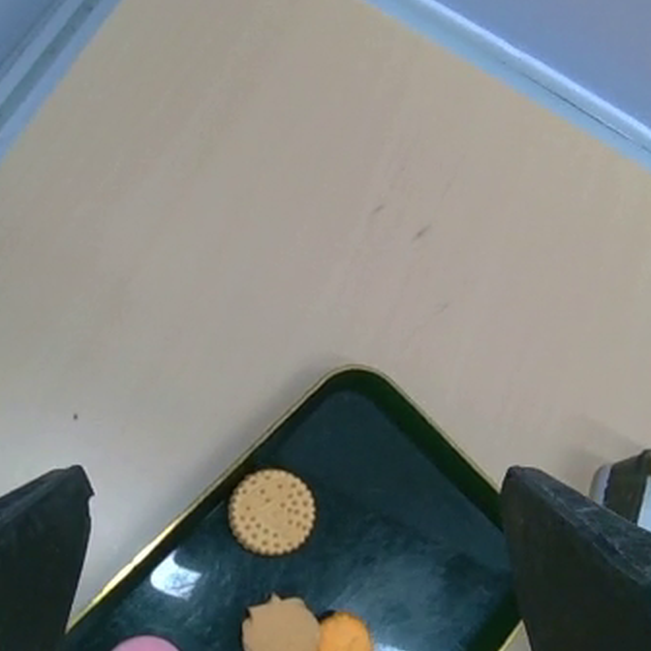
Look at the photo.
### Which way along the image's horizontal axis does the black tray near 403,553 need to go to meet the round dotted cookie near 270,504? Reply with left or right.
left

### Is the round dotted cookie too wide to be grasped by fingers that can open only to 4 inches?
No.

